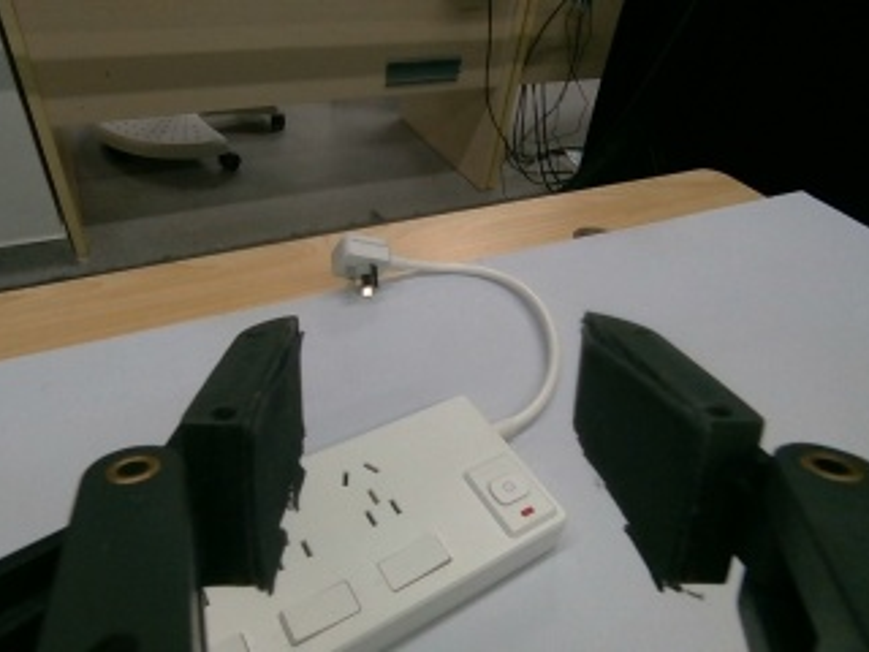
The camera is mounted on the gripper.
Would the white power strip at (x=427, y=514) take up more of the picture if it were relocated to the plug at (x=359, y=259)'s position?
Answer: no
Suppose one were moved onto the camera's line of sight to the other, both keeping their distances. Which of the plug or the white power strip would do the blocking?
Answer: the white power strip
